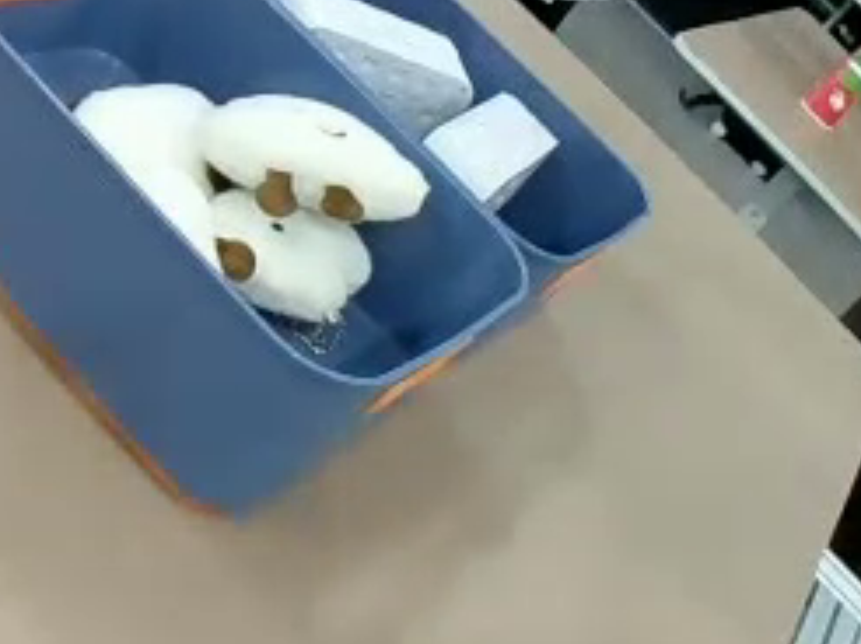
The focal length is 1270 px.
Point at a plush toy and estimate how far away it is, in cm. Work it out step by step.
Position in the image: (302, 155)
Edges: (206, 148), (419, 168)
Span in the image = sqrt((419 - 206)^2 + (168 - 148)^2) = 214 px
Actual span: about 9.7 cm
Distance = focal length * actual span / span in the image = 1270 * 9.7 / 214 = 57.6 cm
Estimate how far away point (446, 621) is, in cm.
54.2
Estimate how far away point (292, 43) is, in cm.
60.7
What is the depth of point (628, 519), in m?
0.694
